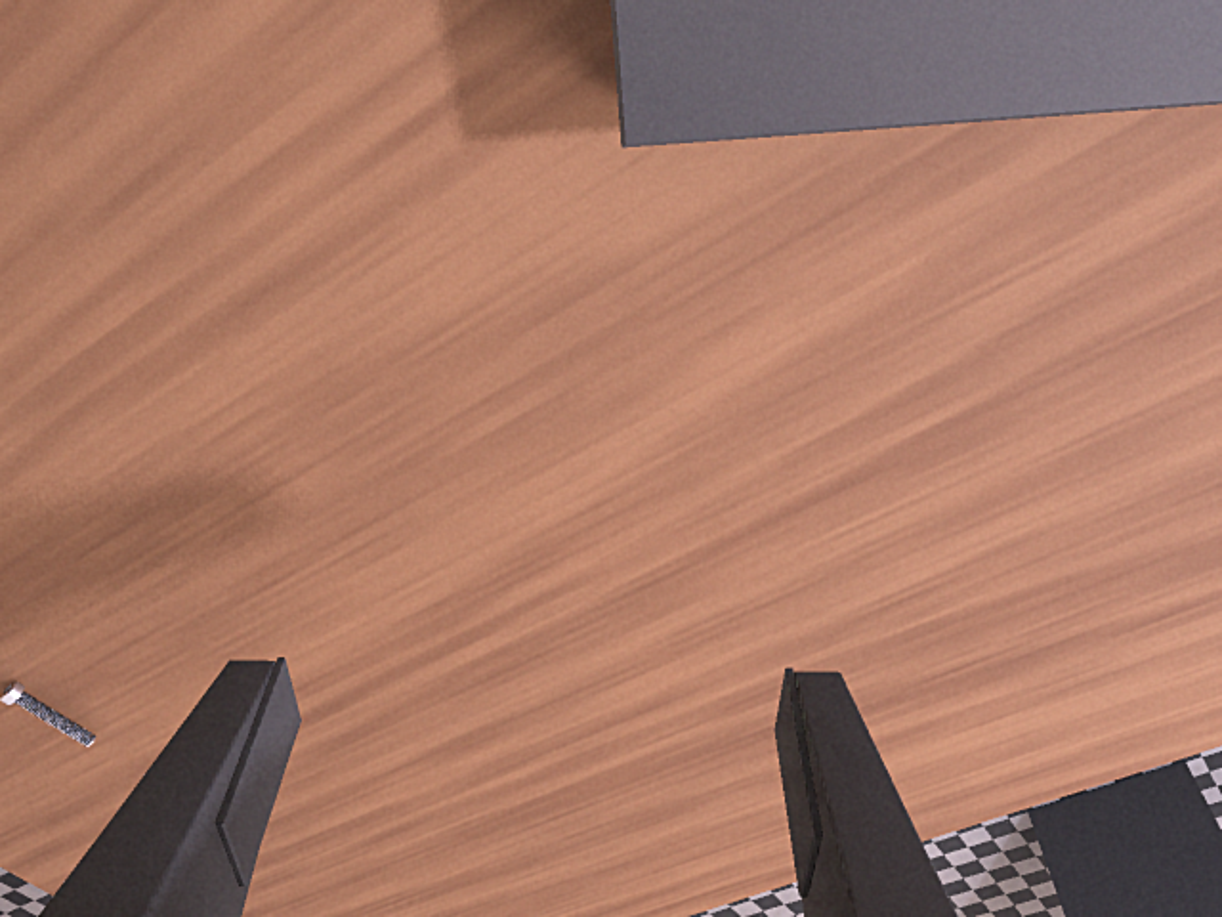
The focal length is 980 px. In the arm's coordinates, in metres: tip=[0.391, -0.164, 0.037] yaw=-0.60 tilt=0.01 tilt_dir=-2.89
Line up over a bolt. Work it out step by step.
Bolt: at (44, 713)
Going straight down, the gripper lands at: (570, 372)
Error right in the picture ≈ -0.148 m
Error up in the picture ≈ -0.113 m
Picture right, in the arm's axes = (cos(yaw), sin(yaw)) = (cos(-0.60), sin(-0.60)) = (0.825, -0.565)
Picture up, in the arm's axes = (-sin(yaw), cos(yaw)) = (0.565, 0.825)
Move = error right × picture right + error up × picture up = -0.148 × (0.825, -0.565) + (-0.113) × (0.565, 0.825) = (-0.186, -0.010) m
New position = tip + move = (0.391, -0.164) + (-0.186, -0.010) = (0.205, -0.174) m
Distance to move = √((-0.186)² + (-0.010)²) = 0.186 m
Lined up before the move (within 0.02 m)? 0.186 ≥ 0.02, so no
